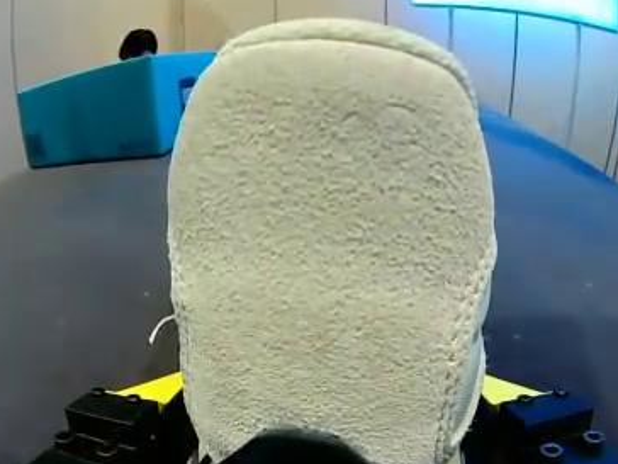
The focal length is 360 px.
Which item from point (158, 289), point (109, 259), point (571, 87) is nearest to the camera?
point (158, 289)

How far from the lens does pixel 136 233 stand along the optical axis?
0.848 feet

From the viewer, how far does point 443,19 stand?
1.760 m

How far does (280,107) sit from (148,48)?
1953mm

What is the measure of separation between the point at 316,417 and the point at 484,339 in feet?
0.406

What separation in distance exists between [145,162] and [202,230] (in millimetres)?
441

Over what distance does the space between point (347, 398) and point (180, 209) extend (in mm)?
46

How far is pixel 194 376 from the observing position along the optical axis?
0.216ft

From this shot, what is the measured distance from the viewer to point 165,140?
46.5 cm

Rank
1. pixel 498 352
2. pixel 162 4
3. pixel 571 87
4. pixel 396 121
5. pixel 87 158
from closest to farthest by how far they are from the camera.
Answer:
pixel 396 121, pixel 498 352, pixel 87 158, pixel 571 87, pixel 162 4

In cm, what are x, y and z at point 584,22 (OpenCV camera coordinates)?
(120.5, -94.8, 103.6)

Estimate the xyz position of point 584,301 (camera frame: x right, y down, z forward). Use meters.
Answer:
(0.164, 0.041, 0.166)

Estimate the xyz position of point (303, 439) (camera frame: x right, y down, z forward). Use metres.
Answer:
(-0.002, 0.038, 0.059)

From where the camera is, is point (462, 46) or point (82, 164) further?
point (462, 46)

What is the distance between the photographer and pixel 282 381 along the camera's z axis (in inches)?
2.42

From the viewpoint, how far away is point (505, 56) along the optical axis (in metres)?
1.704

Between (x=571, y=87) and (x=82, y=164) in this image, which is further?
(x=571, y=87)

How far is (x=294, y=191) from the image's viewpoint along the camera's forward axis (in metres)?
0.058

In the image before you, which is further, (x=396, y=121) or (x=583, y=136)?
(x=583, y=136)

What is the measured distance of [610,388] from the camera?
110mm

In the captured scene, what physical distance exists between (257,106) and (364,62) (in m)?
0.019

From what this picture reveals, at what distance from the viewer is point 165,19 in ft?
7.703

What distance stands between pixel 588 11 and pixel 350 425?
6.025 feet
